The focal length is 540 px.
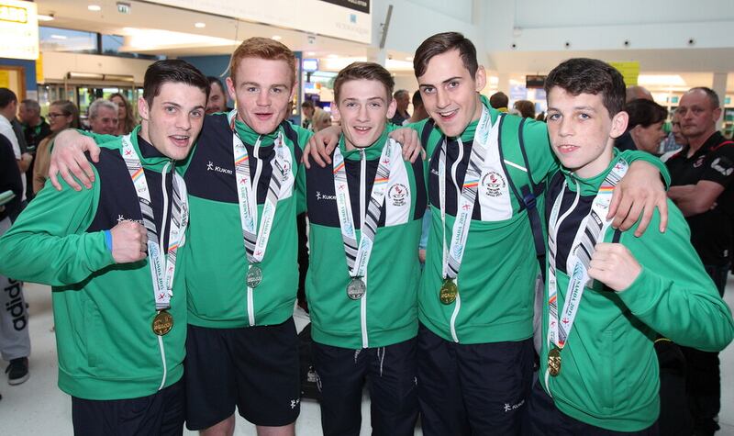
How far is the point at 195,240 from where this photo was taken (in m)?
2.23

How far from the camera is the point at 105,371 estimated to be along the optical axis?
1.84 metres

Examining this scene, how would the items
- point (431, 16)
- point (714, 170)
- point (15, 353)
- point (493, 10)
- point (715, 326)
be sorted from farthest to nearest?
point (493, 10)
point (431, 16)
point (15, 353)
point (714, 170)
point (715, 326)

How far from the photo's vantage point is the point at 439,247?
7.53 ft

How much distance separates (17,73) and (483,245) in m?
10.4

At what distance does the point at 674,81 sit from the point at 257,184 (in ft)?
74.8

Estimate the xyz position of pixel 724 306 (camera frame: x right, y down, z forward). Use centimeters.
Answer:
(102, 25, 154)

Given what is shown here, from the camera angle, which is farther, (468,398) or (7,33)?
(7,33)

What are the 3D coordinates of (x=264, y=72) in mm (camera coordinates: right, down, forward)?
(-438, -621, 2322)

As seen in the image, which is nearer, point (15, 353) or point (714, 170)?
point (714, 170)

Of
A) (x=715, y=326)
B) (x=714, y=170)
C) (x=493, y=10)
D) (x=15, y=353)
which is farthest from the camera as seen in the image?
(x=493, y=10)

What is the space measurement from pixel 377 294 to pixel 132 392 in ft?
3.32

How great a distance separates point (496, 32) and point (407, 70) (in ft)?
10.9

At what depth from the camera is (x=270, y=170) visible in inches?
92.7

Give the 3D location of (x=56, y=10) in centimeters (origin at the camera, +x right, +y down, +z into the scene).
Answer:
(-512, -342, 894)

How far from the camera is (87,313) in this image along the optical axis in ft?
6.06

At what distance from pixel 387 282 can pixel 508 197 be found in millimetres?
622

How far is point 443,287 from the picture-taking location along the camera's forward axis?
87.1 inches

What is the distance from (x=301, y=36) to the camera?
1123 cm

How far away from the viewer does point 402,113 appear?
273 inches

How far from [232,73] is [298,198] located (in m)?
0.64

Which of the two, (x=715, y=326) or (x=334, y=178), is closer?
(x=715, y=326)

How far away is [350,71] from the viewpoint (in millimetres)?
2428
